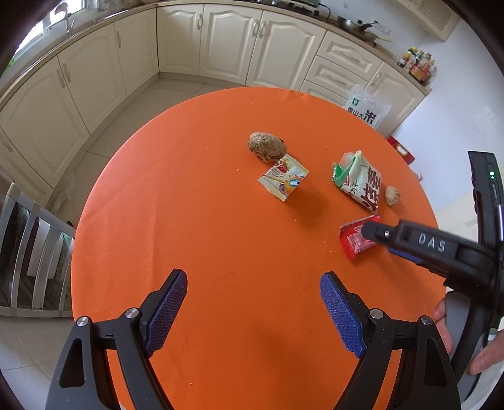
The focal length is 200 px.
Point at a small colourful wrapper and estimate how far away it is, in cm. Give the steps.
Position in the image: (283, 181)
Edges: (272, 166), (296, 188)
Apparent size = sqrt((296 - 272)^2 + (188 - 166)^2) = 33 px
Physical size: about 3.6 cm
Depth = focal length * physical size / apparent size = 200 * 3.6 / 33 = 21.8 cm
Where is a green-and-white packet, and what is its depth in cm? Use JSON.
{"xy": [359, 181], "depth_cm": 25.8}
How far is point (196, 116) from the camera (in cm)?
27.6
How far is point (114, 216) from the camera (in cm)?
19.6
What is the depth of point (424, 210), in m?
0.299
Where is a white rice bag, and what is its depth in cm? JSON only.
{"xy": [367, 109], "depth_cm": 119.8}
